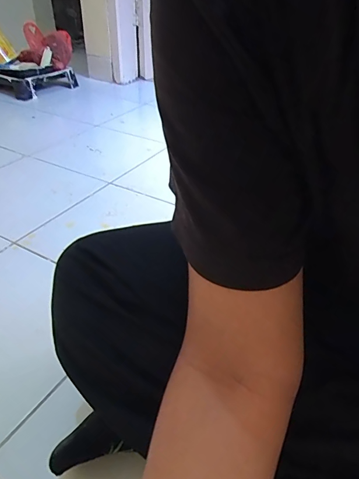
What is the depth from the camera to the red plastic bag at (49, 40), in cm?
146.7
